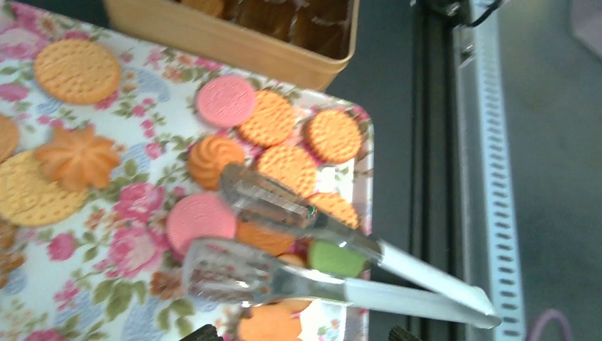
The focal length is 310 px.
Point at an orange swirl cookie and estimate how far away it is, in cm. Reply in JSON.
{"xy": [216, 150], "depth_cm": 21.8}
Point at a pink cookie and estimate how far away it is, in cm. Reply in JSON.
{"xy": [226, 95], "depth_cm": 23.5}
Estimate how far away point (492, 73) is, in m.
0.381
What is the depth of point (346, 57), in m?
0.232
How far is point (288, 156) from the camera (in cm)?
24.0
